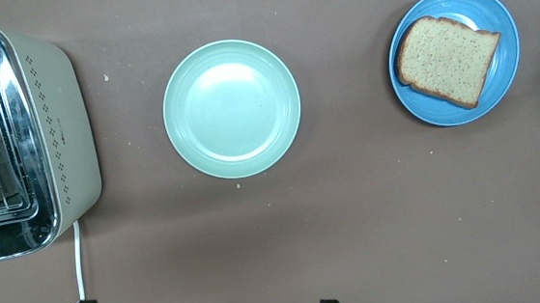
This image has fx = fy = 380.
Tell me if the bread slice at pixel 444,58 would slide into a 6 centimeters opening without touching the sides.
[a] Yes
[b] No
b
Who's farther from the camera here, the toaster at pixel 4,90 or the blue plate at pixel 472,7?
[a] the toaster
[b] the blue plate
b
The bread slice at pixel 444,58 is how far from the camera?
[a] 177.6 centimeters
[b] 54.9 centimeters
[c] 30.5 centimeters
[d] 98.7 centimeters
b
